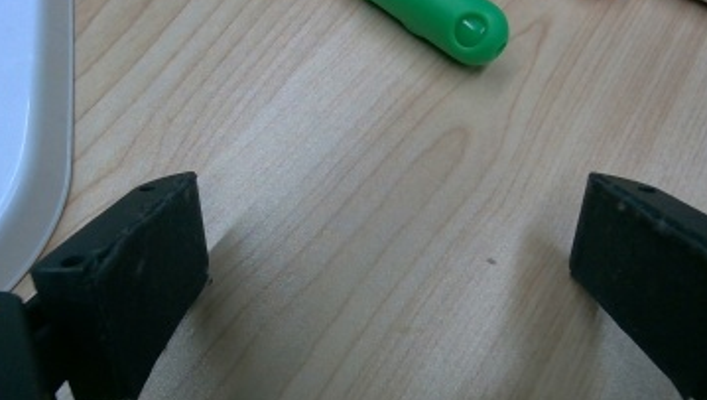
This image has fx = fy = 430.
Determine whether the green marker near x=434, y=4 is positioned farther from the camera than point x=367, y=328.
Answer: Yes
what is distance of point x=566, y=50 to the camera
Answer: ~4.9 in
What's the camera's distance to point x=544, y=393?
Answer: ~3.4 in
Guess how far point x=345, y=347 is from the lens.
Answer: ~3.6 in
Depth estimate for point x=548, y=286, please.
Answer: ~3.8 in
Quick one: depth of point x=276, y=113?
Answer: ~4.6 in
